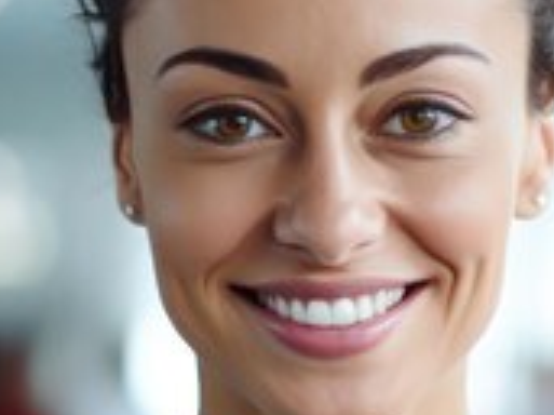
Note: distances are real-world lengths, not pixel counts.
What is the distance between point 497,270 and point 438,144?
9cm

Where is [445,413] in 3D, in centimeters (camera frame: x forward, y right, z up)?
(146, 9, -11)

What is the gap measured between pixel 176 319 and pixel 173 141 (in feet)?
0.32

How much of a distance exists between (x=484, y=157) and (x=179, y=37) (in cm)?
17

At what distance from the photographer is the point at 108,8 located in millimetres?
1486

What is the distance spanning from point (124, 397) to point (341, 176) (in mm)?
7155

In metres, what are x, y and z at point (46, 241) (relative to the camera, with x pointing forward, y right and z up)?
(16.83, -1.46, -0.22)

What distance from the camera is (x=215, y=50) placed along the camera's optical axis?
1.36 m

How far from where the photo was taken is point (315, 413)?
138 cm

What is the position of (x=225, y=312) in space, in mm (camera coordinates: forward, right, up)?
(1372, -27, -55)

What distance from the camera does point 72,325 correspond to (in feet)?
54.8

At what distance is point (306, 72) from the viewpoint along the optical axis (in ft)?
4.40

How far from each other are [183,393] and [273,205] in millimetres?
13666

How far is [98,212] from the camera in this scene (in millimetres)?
16337

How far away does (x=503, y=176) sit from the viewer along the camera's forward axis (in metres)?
1.39

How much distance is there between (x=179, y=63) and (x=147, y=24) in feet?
0.15

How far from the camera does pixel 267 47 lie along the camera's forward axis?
1.35 metres

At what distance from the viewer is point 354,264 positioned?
135 centimetres
